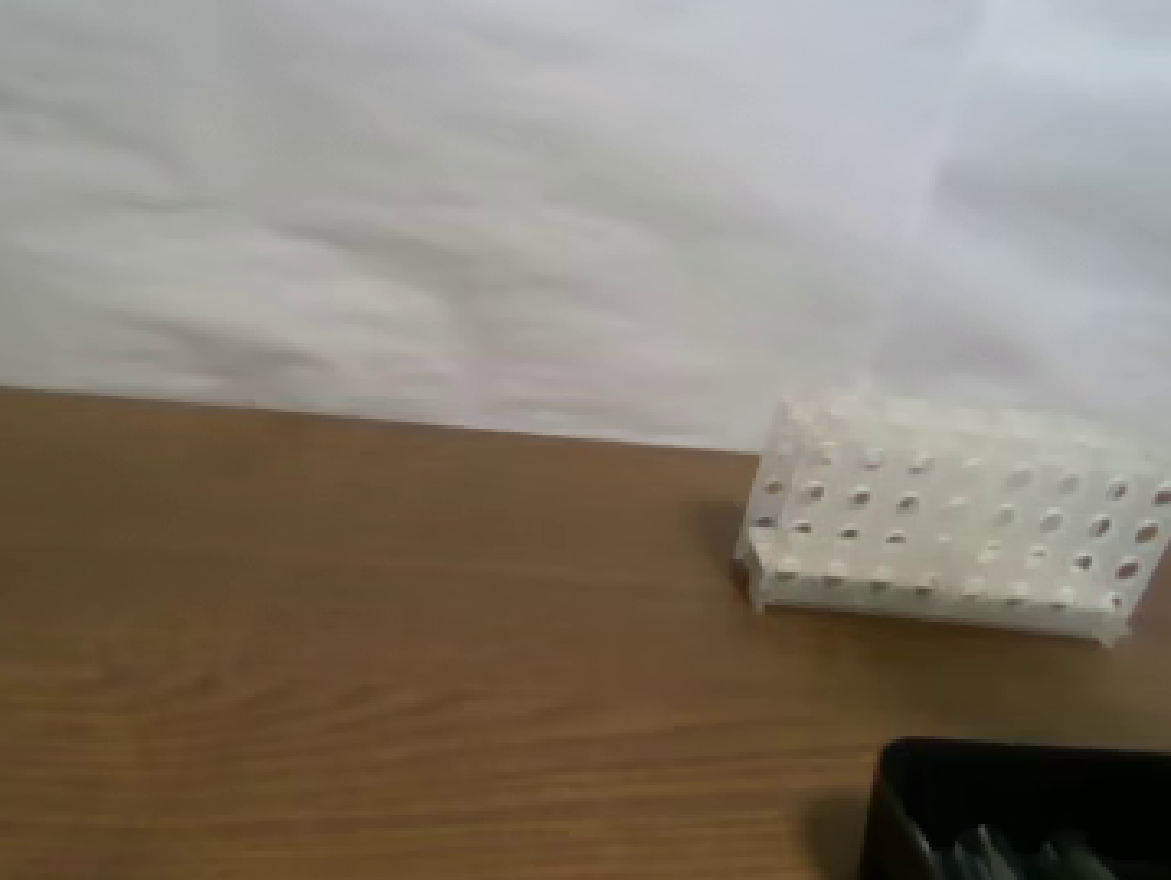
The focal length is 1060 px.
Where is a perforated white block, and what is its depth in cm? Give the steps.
Position in the image: (963, 515)
Edge pixels: (750, 495), (1169, 538)
Apparent size = √((1169 - 750)² + (538 - 495)²) = 421 px
Physical size ≈ 19.0 cm
Distance from the camera = focal length · physical size / apparent size = 1060 · 19.0 / 421 = 47.8 cm
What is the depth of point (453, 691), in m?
0.413
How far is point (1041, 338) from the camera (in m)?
0.618
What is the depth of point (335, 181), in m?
0.563
